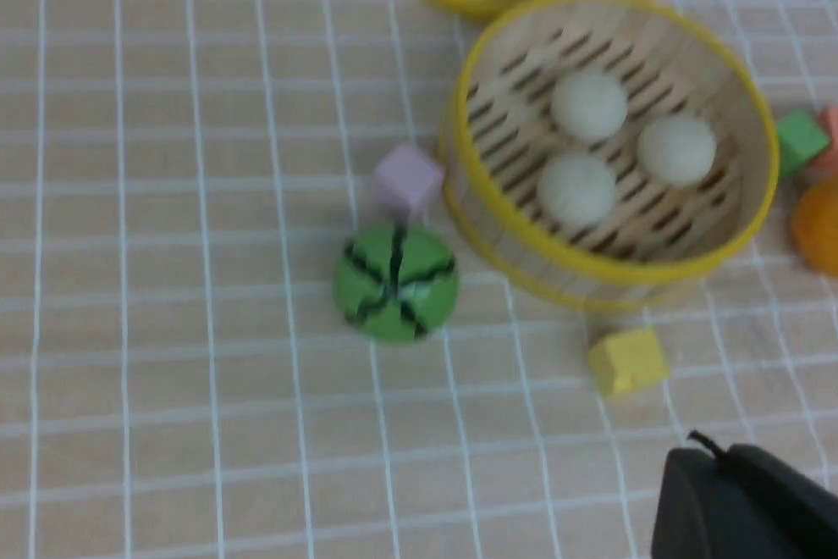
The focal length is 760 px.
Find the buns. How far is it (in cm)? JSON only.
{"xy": [587, 103], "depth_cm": 53.3}
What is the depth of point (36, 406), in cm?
44.4
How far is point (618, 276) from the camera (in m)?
0.480
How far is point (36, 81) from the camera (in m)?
0.523
